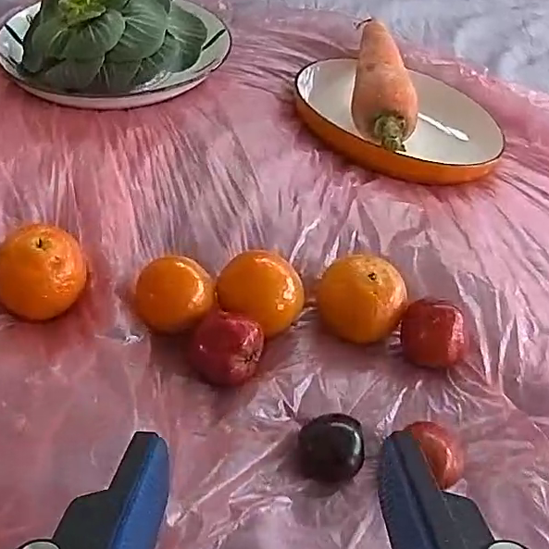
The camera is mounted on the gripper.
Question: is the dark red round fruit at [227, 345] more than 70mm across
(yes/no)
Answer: no

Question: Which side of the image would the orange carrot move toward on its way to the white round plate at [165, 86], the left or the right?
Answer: left

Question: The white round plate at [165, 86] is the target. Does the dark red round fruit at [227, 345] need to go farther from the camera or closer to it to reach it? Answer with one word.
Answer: farther

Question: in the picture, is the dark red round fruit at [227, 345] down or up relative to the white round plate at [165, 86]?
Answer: down

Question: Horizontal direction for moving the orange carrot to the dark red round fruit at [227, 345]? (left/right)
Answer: left

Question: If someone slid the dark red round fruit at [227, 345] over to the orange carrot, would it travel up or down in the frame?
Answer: up

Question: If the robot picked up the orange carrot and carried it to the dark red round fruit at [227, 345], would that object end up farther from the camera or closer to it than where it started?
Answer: closer

